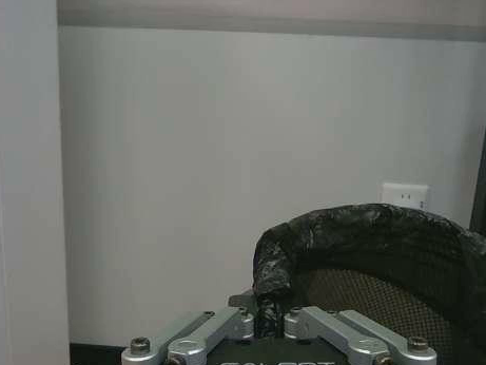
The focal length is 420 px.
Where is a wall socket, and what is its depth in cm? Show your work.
Position in the image: (402, 195)
Opposite edges: (381, 194), (427, 197)
Size in pixels = √((427 - 381)² + (197 - 194)²) = 46 px
Physical size ≈ 8.1 cm
Distance = focal length · physical size / size in pixels = 420 · 8.1 / 46 = 74.0 cm
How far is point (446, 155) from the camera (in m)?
0.75
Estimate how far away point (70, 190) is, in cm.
79.4
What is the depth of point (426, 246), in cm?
27.4
